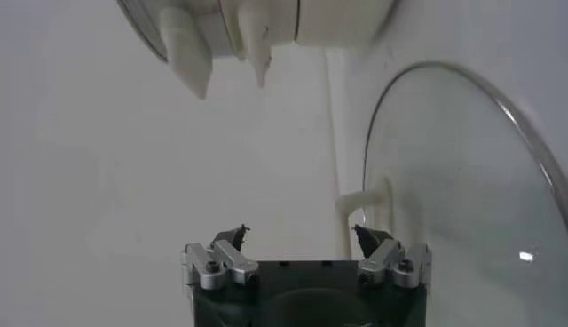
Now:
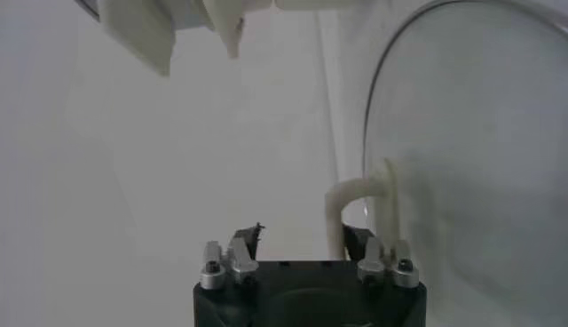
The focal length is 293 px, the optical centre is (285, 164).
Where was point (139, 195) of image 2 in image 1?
[156, 198]
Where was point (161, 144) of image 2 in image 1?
[178, 152]
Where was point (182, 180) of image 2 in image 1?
[195, 186]
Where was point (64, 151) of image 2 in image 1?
[89, 154]
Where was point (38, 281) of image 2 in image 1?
[58, 273]
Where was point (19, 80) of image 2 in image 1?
[52, 88]
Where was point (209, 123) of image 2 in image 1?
[222, 134]
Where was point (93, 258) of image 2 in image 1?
[110, 254]
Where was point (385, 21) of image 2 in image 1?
[386, 66]
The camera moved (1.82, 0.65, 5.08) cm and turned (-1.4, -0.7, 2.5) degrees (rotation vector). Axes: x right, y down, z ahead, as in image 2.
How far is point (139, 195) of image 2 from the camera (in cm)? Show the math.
Match in image 1: (156, 198)
Lens distortion: small
Corrected for the turn = (156, 198) rotated by (1.4, 0.7, -2.5) degrees = (162, 196)
Disparity in x = 162 - 139 = 23 px
Pixels from centre = 162 - 285 = -123 px
Depth = (focal length × move right - pixels from centre × move ahead) / disparity = (293 × 1.82 - (-123) × 5.08) / 23 = (533.26 - (-624.84)) / 23 = 1158.1 / 23 = 50.4 cm
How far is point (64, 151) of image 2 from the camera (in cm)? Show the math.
Match in image 1: (89, 154)
Lens distortion: small
Corrected for the turn = (89, 154) rotated by (1.4, 0.7, -2.5) degrees = (94, 155)
Disparity in x = 94 - 64 = 30 px
Pixels from centre = 94 - 285 = -191 px
Depth = (focal length × move right - pixels from centre × move ahead) / disparity = (293 × 1.82 - (-191) × 5.08) / 30 = (533.26 - (-970.28)) / 30 = 1503.54 / 30 = 50.1 cm
